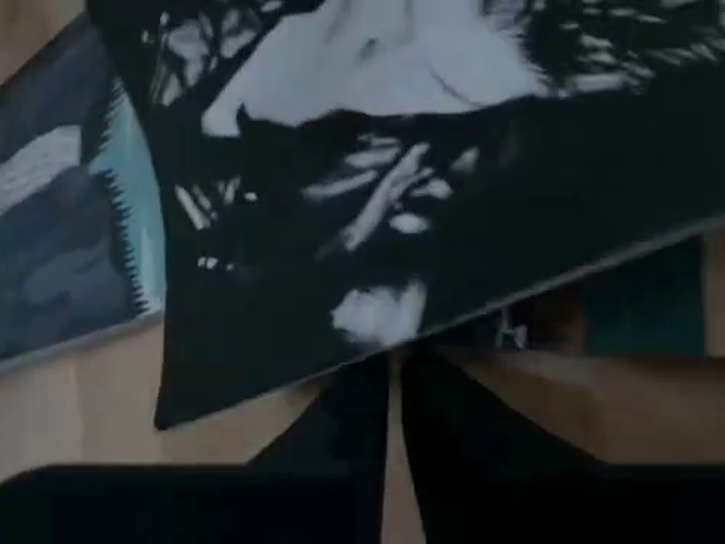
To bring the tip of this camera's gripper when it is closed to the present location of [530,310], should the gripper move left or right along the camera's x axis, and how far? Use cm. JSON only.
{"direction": "right", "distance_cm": 2.8}

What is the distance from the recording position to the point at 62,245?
0.193 metres

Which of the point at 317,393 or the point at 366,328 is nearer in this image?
the point at 366,328

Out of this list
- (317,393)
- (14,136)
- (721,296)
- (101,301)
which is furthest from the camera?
(14,136)

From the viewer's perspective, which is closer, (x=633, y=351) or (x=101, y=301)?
(x=633, y=351)

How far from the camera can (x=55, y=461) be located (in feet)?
0.615

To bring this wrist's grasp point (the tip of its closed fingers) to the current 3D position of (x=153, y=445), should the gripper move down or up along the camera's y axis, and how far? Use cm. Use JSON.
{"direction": "down", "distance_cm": 4.0}

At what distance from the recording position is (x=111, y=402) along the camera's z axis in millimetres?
177

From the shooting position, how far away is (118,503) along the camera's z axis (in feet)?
0.112

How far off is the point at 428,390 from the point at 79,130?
0.651 feet

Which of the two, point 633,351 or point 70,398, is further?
point 70,398

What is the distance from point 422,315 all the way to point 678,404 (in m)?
0.055

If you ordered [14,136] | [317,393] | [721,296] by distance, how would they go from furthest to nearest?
[14,136] > [317,393] > [721,296]

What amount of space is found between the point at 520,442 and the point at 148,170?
0.160 meters

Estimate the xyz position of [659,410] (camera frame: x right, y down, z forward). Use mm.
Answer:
(58, 27, 97)

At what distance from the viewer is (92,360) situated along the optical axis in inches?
7.35

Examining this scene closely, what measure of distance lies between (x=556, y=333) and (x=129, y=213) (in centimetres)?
15.0

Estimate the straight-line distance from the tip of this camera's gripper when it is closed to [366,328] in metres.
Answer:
0.021

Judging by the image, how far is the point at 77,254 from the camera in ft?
0.612

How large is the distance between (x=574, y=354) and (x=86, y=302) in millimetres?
165

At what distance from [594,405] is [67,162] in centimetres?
21.5

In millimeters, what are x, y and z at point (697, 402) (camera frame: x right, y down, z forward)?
(64, 25, 94)

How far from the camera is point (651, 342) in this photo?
92mm

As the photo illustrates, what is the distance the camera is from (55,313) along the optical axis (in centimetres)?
18.6

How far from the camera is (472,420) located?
0.067m

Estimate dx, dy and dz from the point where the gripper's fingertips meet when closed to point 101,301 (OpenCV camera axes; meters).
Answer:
(-0.102, -0.009, 0.064)

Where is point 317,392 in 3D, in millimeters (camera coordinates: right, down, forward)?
(-12, 33, 135)
